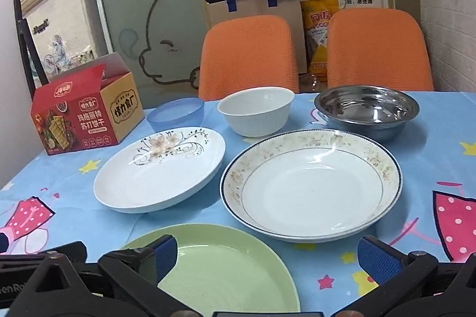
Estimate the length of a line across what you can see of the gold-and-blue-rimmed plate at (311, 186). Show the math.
Physical size ~ 17.4 cm
Edges: (220, 190), (402, 181)
Size in the image = sqrt((402 - 220)**2 + (190 - 181)**2) = 182 px
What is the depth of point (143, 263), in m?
0.092
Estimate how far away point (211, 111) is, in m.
0.530
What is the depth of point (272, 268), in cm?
20.5
